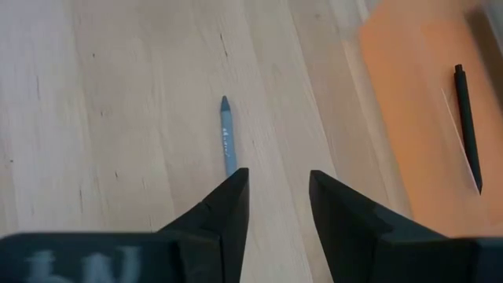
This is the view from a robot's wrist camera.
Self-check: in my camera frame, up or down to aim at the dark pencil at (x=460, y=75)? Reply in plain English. Up, as the camera sees it.
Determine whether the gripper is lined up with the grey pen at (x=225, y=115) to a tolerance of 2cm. no
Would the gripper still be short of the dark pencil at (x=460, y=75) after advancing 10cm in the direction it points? yes
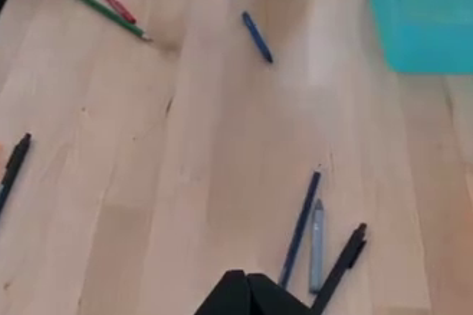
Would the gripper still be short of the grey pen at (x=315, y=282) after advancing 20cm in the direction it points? yes
